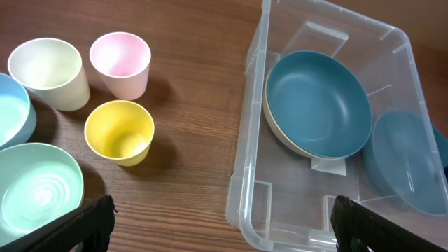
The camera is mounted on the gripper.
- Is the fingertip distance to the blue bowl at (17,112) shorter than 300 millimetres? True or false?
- False.
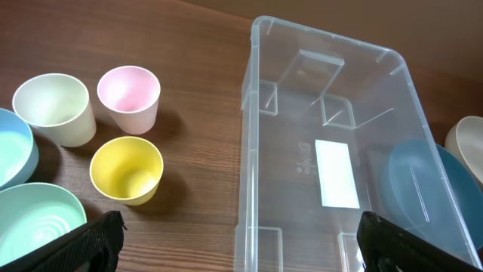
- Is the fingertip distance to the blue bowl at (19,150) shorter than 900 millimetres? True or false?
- True.
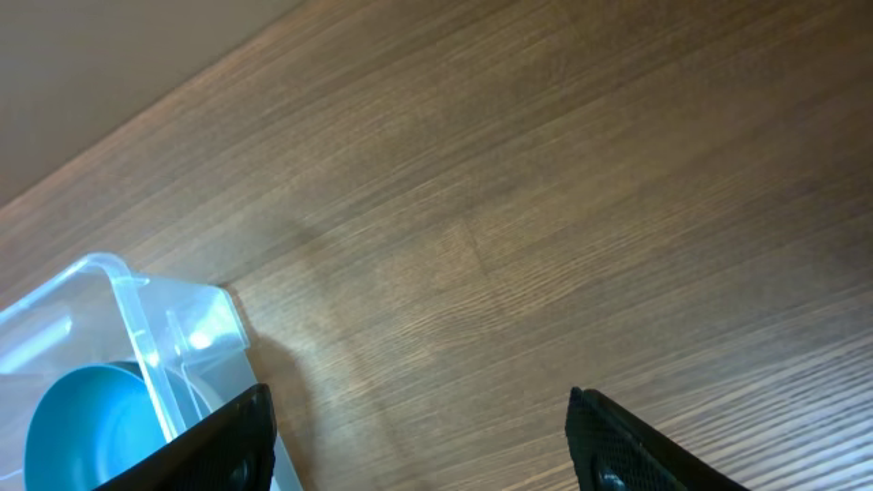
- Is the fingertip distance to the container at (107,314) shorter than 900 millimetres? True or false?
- True.
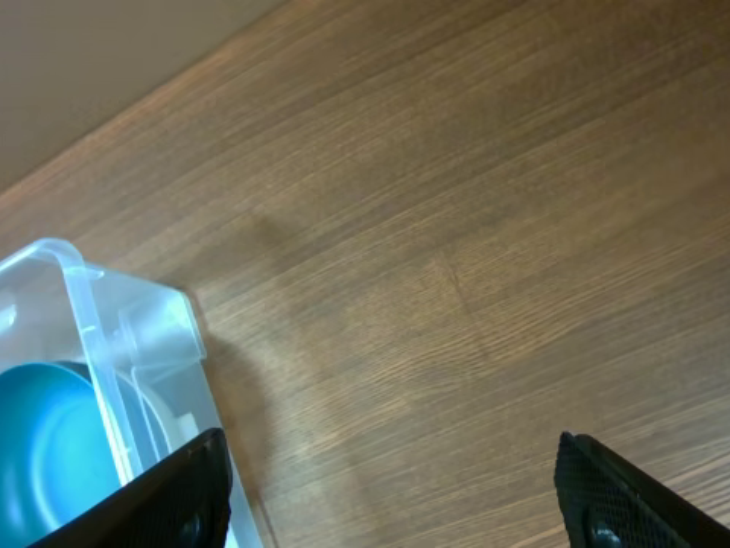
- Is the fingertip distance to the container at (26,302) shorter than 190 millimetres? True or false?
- False.
